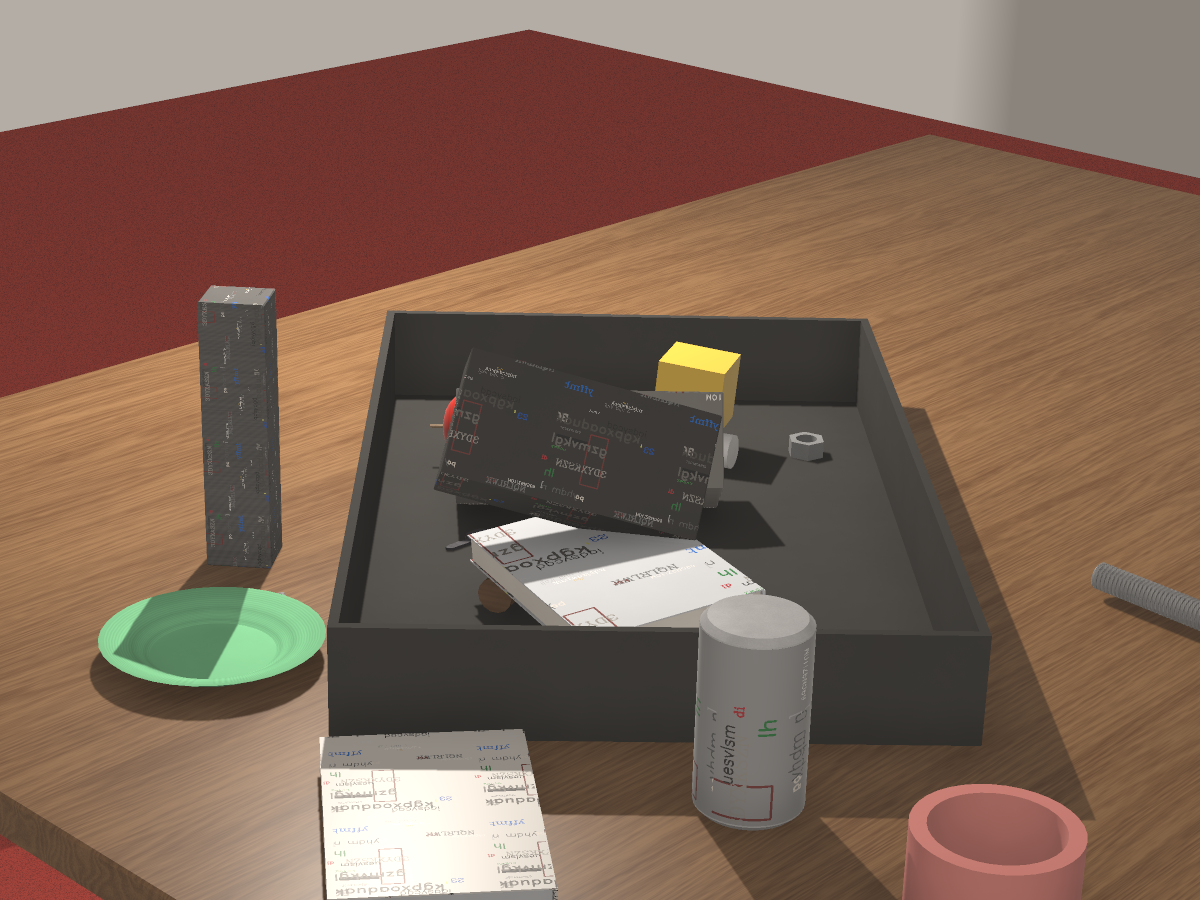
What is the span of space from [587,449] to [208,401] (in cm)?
26.5

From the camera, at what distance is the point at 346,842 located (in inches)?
52.09

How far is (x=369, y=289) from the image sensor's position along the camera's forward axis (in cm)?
524.0

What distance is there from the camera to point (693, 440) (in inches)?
64.24

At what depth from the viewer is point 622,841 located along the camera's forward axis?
136.4 cm

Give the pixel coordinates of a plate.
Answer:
[211,636]

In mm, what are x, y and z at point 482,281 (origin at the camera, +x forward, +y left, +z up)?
(2322, 113, 163)

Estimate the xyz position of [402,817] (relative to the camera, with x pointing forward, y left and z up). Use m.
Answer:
(1.349, 0.111, -0.206)

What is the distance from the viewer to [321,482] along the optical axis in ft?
6.050

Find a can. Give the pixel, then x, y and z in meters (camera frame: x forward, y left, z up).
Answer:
[753,711], at (1.346, -0.086, -0.146)

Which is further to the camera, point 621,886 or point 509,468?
point 509,468

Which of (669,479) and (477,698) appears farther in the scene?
(669,479)

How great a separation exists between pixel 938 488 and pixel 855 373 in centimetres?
18.8

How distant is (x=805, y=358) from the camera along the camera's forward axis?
201.4 cm

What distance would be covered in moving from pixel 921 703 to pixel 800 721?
0.441 ft

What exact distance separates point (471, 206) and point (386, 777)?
4548 millimetres

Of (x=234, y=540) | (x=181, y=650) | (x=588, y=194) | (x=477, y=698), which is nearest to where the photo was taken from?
(x=477, y=698)

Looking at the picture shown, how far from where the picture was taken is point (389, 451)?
1.899m

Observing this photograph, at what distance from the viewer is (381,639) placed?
4.737 feet
